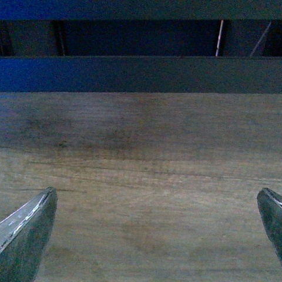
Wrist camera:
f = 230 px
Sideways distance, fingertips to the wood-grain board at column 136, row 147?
0.3 in to the left.

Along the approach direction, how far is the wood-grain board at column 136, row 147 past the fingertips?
5.5 in.

